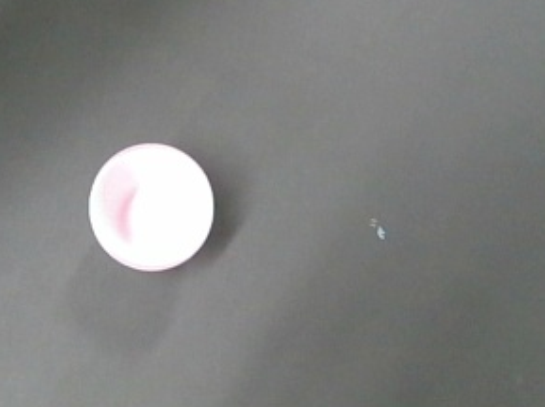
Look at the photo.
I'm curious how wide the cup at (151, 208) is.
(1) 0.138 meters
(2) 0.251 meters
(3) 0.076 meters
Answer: (3)
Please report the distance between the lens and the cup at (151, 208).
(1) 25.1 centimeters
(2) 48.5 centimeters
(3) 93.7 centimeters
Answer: (2)
